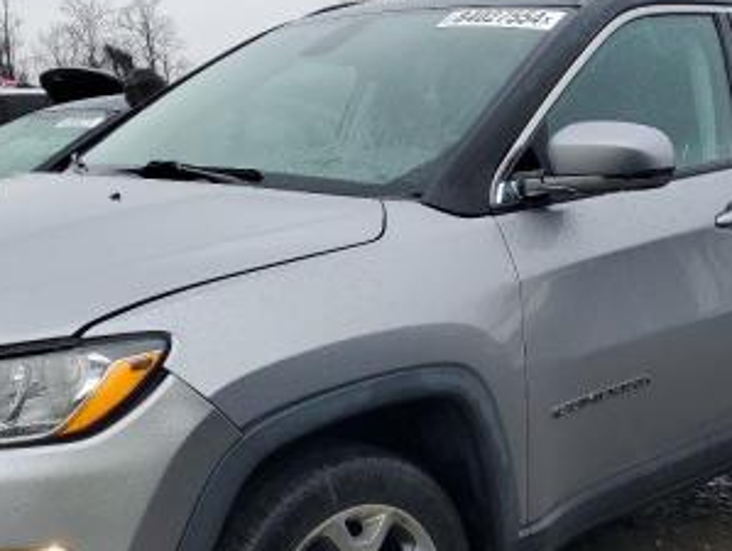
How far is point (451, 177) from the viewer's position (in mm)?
2817

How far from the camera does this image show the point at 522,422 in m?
2.78

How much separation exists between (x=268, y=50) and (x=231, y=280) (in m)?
1.69

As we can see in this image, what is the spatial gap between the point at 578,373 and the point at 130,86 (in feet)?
11.0

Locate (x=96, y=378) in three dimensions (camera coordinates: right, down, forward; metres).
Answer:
(-0.47, 0.18, 2.11)

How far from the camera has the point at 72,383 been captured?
2.10m

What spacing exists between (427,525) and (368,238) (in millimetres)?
631

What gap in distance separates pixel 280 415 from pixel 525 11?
154 cm

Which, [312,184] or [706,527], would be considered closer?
[312,184]

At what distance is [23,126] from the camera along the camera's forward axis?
288 inches

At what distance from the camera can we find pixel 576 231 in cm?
294

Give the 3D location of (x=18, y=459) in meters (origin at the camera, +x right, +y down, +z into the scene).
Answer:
(-0.59, 0.31, 2.04)

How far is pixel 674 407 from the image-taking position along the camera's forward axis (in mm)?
3208

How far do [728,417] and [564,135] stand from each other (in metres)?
1.12

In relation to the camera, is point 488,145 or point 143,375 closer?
point 143,375

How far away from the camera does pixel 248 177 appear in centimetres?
303

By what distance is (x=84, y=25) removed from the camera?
8135cm

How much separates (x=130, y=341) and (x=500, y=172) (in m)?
1.08

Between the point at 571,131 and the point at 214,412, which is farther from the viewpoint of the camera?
the point at 571,131

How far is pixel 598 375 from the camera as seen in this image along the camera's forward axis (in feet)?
9.66

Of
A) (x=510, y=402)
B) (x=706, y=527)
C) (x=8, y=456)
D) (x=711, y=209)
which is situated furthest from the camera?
(x=706, y=527)

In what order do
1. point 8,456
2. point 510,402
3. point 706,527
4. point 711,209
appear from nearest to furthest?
point 8,456 < point 510,402 < point 711,209 < point 706,527

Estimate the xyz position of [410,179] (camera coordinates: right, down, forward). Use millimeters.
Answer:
(101, -217, 2842)
